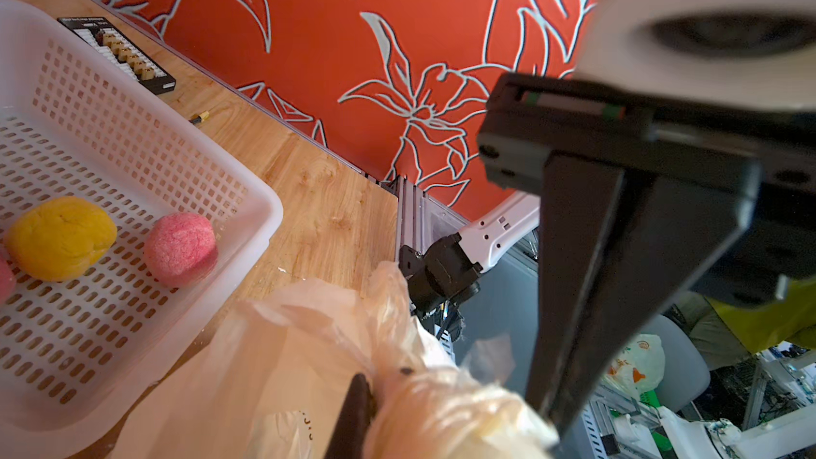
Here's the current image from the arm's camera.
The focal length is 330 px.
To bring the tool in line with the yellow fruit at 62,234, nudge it left.
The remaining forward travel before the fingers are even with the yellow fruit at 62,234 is 166 mm.
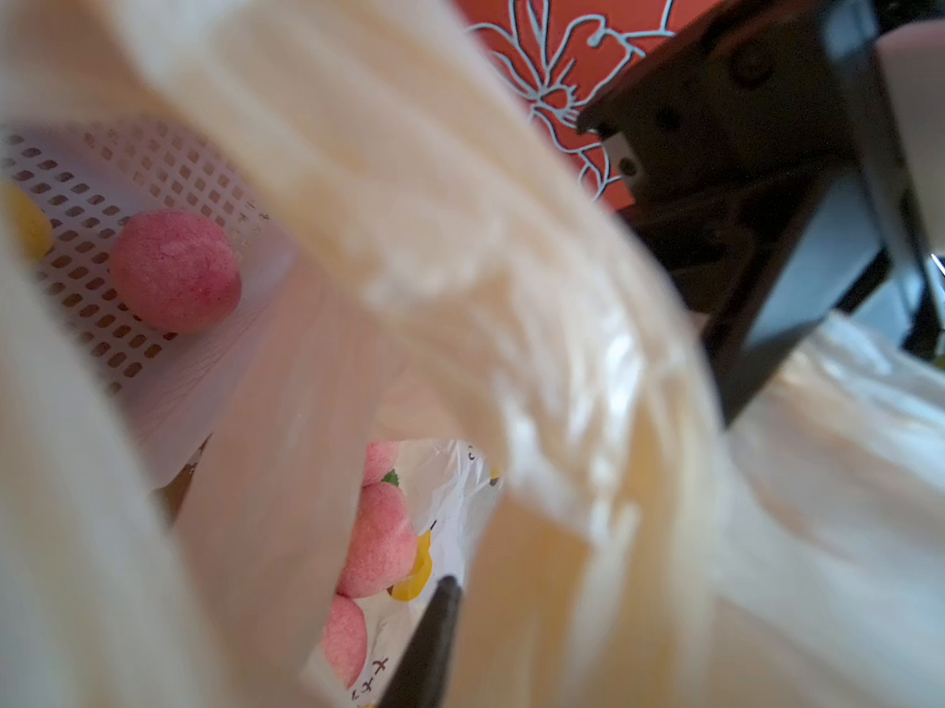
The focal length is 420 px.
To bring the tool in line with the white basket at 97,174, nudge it left.
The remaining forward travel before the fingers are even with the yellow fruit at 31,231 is 155 mm.
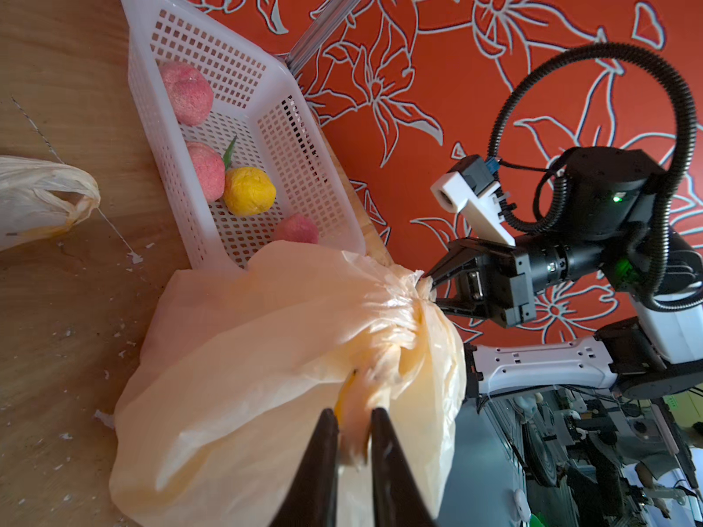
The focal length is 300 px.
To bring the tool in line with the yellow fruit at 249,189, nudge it left.
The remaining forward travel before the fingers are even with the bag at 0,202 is 149 mm.
